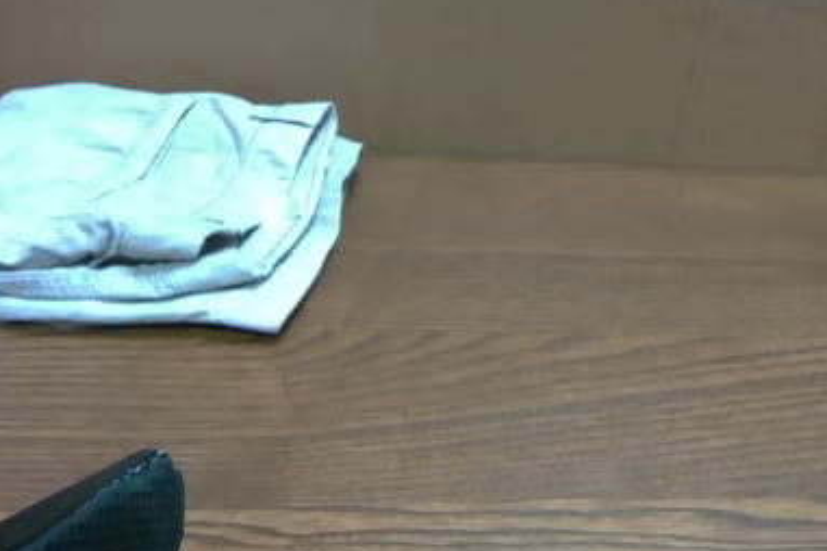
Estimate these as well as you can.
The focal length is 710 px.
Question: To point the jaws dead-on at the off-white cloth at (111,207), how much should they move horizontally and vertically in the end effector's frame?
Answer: left by 23.9 cm and down by 8.9 cm

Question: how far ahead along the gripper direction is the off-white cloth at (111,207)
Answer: approx. 30.5 cm

